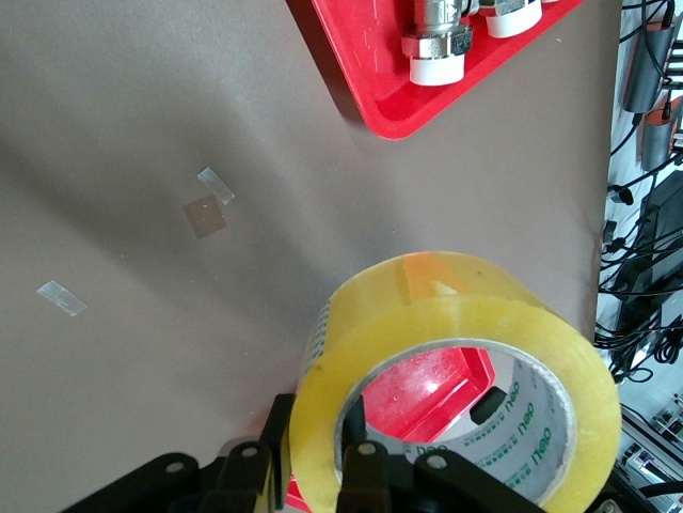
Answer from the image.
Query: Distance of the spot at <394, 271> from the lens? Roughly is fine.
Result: around 15cm
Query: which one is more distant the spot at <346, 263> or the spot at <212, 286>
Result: the spot at <346, 263>
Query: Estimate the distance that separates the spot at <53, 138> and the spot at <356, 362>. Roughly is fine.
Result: around 23cm
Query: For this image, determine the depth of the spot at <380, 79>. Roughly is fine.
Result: around 32cm
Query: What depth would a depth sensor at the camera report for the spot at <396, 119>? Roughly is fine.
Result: around 32cm
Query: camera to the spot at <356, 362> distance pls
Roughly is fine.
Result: around 12cm
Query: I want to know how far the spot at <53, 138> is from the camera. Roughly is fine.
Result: around 24cm
